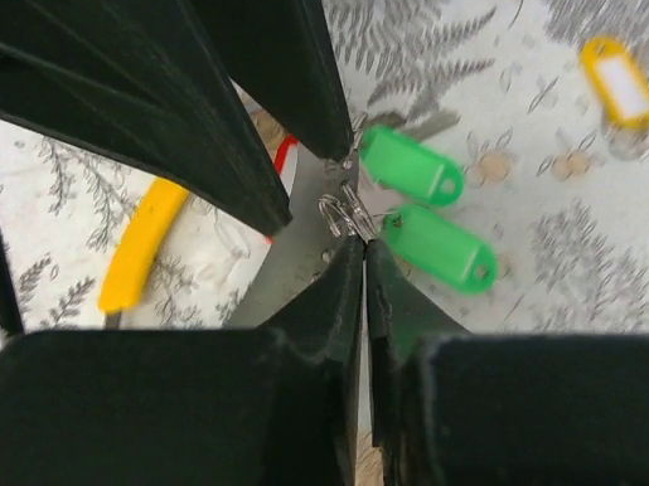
Input: If you had to point to where the yellow tag located at (x=624, y=90) isn't, would you point right or left of centre?
Output: Left
Input: Copying the photo's arrangement of the green-tagged key located at (x=397, y=161) and the yellow tag located at (x=624, y=90) onto a shelf, which side would the green-tagged key located at (x=397, y=161) occupy, right or left?
Output: Left
